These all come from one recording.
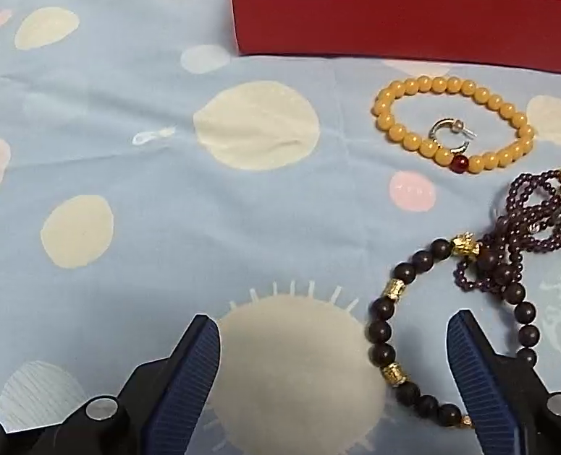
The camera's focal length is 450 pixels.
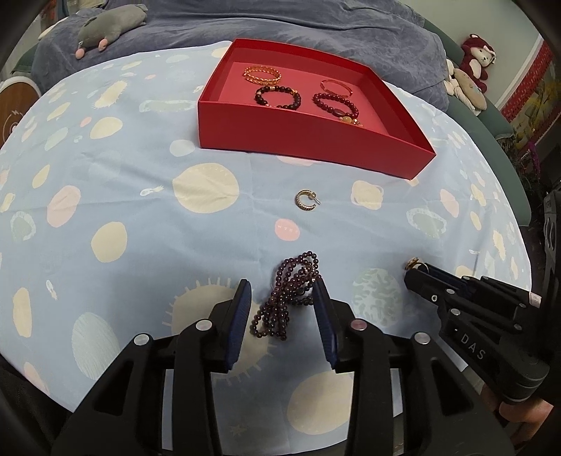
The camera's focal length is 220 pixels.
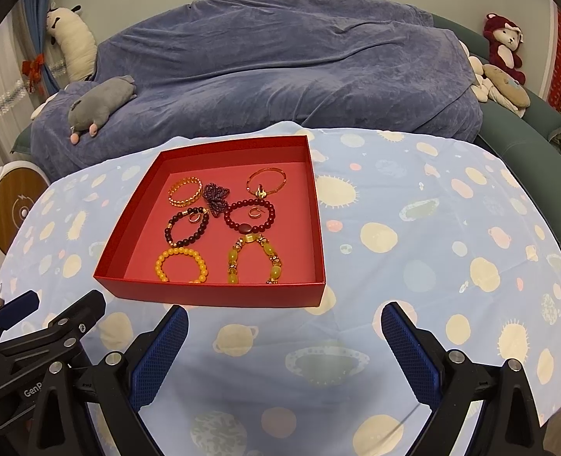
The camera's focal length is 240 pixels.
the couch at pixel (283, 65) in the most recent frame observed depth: 97.6 cm
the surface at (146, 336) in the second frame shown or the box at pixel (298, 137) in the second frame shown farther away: the box at pixel (298, 137) in the second frame shown
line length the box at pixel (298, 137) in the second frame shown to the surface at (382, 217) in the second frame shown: 10.5 cm
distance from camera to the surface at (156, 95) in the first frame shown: 19.8 cm
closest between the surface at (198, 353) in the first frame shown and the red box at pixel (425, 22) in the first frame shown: the surface at (198, 353) in the first frame shown
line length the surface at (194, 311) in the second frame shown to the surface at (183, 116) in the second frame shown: 19.3 cm
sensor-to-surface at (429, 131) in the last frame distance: 81.1 cm
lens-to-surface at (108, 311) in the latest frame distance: 22.3 cm
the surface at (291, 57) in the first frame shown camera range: 20.5 cm
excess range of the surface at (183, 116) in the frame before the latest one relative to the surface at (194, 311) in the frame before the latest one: 7.4 cm
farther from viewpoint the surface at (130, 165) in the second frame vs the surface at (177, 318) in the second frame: the surface at (130, 165) in the second frame
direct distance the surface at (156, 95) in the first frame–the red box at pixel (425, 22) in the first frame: 13.0 cm
